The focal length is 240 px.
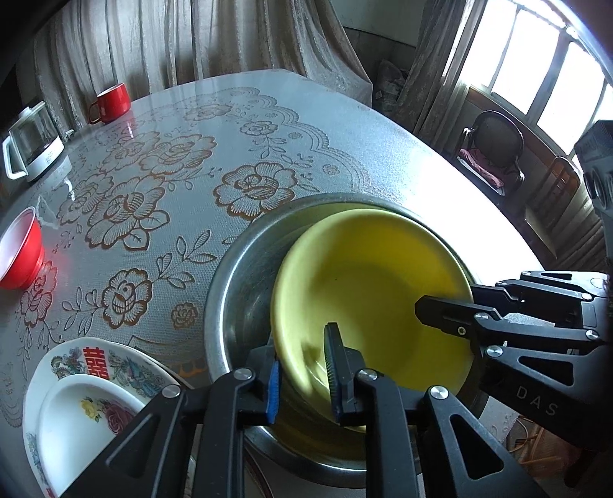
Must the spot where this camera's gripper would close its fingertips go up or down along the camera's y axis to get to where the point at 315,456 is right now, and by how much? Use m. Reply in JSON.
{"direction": "down", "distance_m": 0.045}

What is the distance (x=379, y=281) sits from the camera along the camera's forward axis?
145 mm

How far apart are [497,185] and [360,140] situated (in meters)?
1.583

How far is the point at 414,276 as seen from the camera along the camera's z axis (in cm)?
14.0

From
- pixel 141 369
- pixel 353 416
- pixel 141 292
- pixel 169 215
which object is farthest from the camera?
pixel 169 215

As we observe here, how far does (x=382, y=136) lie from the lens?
33.8cm

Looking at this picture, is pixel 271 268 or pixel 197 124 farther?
pixel 197 124

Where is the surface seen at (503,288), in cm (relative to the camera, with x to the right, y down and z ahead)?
(11.8, 1.2, 10.2)

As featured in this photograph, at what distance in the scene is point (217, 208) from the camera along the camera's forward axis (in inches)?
8.35

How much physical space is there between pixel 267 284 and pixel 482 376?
0.382ft

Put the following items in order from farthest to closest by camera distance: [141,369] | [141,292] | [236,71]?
[236,71] > [141,292] > [141,369]

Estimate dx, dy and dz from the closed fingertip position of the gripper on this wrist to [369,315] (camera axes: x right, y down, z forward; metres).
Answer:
(0.040, -0.005, 0.009)

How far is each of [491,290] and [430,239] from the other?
5.1 cm

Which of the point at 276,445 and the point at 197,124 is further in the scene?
the point at 197,124

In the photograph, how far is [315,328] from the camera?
0.409 feet

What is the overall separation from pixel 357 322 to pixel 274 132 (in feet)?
0.959

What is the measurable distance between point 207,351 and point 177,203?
17.7 centimetres

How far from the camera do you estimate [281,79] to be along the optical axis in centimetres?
49.0

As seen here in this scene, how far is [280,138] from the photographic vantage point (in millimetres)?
294

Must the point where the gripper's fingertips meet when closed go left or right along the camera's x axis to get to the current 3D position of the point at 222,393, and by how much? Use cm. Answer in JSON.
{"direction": "left", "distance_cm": 2.6}

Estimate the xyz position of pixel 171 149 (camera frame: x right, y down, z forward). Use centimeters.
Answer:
(-19.0, -16.9, 26.7)

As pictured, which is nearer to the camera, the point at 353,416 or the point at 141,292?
the point at 353,416

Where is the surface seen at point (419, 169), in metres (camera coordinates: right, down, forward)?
(0.171, -0.146, 0.297)

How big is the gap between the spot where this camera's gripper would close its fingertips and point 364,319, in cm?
3.8

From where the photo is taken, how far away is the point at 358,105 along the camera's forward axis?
413mm

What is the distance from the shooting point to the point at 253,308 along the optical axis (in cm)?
12.2

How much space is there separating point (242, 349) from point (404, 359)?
9.7cm
